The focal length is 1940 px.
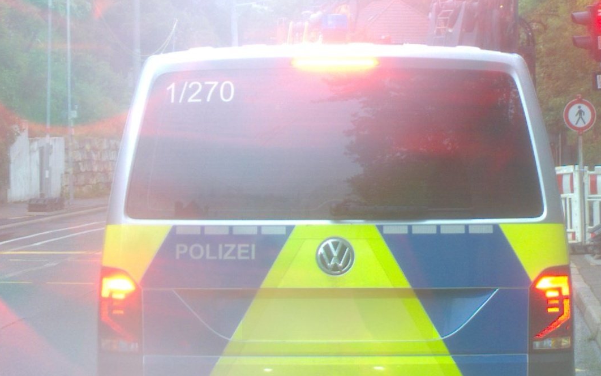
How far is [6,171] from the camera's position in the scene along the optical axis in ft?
146

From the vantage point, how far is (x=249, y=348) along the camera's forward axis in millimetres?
7009

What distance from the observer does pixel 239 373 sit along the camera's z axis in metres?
6.99

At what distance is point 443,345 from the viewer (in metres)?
6.99

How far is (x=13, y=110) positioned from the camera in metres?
44.0

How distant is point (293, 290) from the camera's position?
7.00m

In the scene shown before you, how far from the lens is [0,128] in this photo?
4326cm

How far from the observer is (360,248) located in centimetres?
697

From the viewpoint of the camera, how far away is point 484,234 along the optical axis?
6992 millimetres
